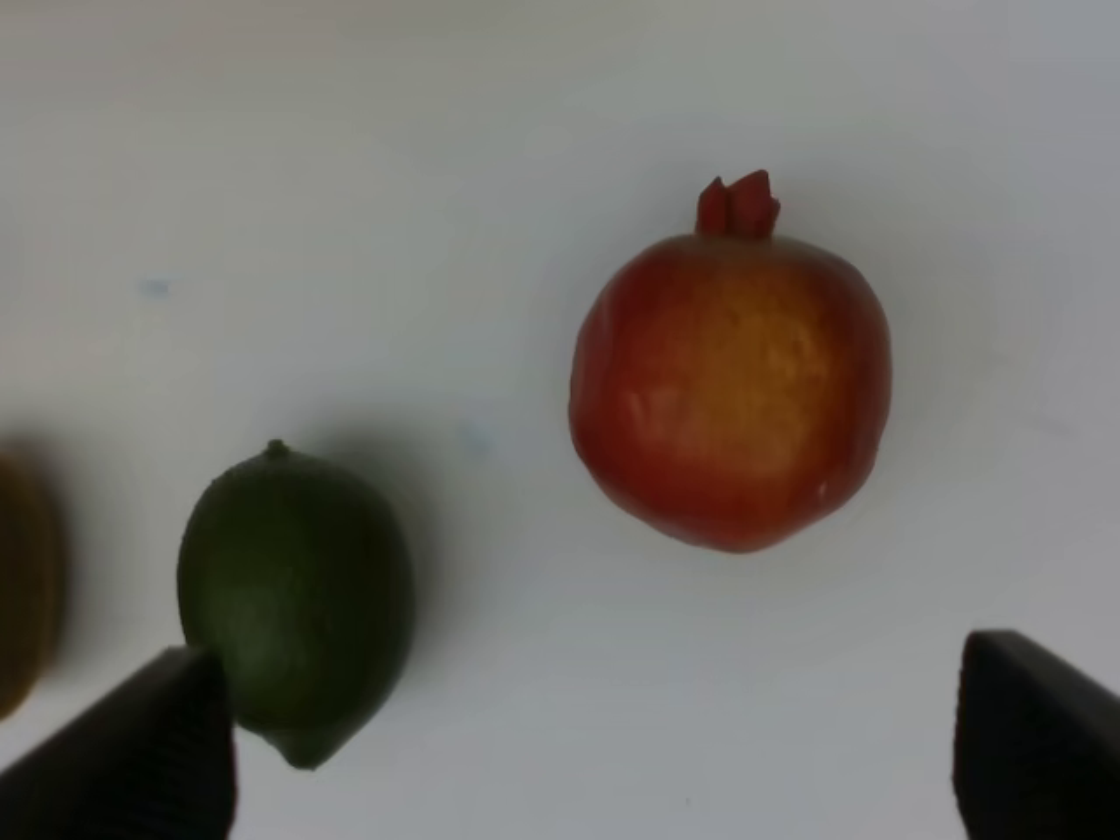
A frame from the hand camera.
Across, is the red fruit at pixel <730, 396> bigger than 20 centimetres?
No
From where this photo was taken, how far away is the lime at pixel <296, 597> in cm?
25.7 centimetres
